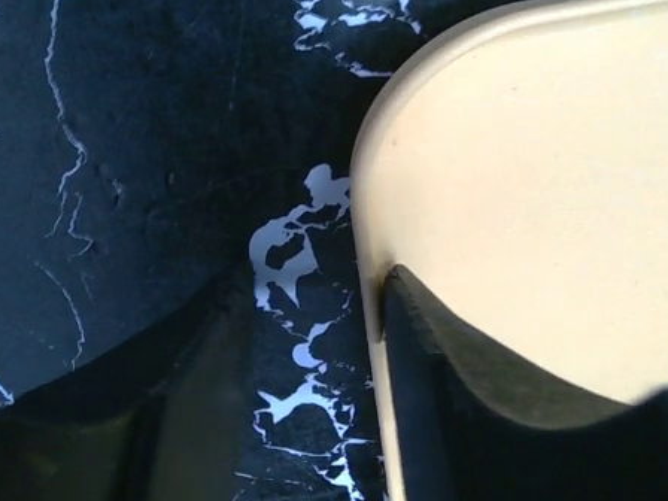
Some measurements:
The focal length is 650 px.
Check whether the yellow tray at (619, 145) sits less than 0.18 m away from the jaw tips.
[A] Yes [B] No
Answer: A
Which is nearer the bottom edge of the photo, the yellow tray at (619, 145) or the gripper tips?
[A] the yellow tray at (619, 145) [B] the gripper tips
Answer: B
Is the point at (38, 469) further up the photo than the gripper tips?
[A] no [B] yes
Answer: A
